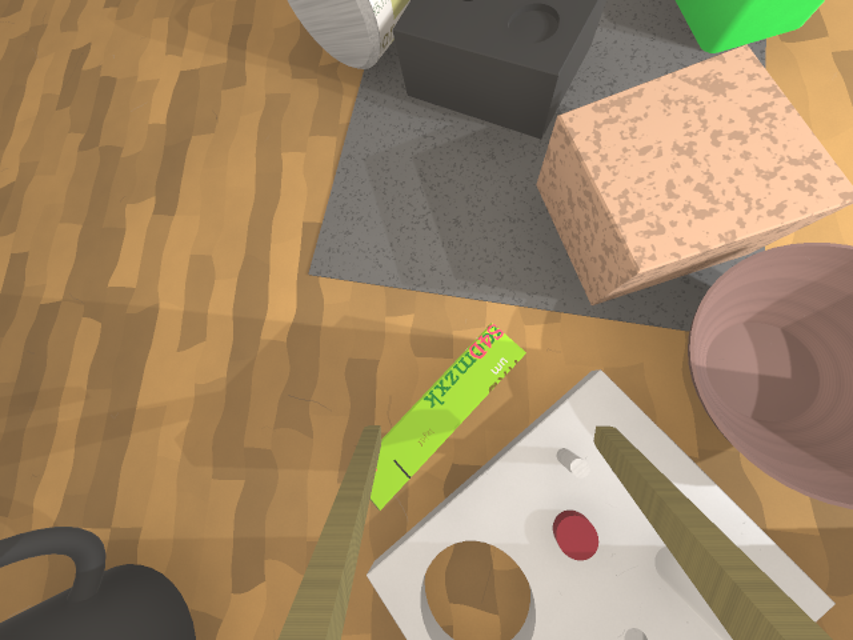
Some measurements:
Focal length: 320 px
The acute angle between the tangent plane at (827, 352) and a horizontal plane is 46 degrees.
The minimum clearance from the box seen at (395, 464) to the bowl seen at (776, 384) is 6cm.
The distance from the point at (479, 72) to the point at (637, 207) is 11cm.
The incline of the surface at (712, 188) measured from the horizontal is 0 degrees.
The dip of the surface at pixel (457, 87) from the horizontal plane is 90 degrees.
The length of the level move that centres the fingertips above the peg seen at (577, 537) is 6cm.
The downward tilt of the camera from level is 75 degrees.
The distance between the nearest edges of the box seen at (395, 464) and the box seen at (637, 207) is 5cm.
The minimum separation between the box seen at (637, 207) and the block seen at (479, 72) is 3cm.
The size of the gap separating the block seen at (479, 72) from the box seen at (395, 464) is 12cm.
